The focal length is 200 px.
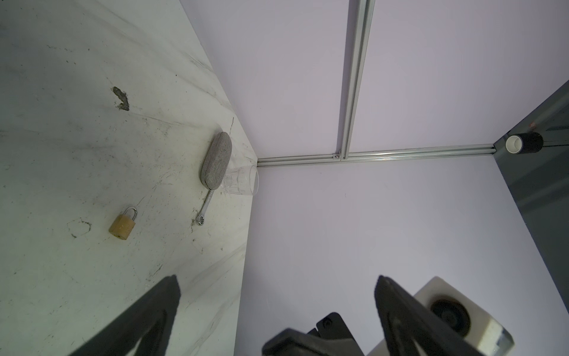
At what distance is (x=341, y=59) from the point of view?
1.750 feet

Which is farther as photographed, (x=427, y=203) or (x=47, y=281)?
(x=427, y=203)

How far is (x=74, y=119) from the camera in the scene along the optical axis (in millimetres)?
233

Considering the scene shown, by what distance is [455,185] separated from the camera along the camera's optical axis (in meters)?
0.761

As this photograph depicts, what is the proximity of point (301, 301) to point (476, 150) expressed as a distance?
862mm

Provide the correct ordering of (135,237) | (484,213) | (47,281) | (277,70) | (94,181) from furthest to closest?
(484,213) > (277,70) > (135,237) > (94,181) > (47,281)

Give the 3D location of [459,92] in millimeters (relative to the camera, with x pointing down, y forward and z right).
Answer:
(-227, 585, 528)

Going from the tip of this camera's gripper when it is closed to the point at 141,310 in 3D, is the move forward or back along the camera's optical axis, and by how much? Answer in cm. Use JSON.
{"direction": "back", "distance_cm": 2.2}

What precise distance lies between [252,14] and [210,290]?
2.036 ft

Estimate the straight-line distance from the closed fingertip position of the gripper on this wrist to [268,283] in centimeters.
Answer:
73.2

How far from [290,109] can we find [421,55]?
0.375 meters

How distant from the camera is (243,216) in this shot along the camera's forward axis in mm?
727

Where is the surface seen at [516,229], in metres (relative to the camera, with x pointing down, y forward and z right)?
(0.170, 0.667, 0.792)

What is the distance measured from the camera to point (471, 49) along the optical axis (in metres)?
0.483

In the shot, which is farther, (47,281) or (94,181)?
(94,181)

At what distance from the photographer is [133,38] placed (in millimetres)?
312

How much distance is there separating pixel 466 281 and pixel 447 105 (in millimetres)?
524

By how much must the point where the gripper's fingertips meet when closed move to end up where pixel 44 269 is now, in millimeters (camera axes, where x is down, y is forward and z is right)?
(39, 109, -237)

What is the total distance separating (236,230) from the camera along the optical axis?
2.203 feet

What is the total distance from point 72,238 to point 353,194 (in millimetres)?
804

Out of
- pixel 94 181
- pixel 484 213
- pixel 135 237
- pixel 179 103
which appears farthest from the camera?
pixel 484 213

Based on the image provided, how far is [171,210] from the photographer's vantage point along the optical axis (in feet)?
1.240

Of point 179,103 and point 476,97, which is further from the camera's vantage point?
point 476,97

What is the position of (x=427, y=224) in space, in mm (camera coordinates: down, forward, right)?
(166, 726, 538)

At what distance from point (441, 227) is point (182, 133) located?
2.859 feet

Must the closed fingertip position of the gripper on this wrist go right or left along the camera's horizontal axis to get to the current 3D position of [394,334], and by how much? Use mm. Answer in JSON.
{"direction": "right", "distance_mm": 48}

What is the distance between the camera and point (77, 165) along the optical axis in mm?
234
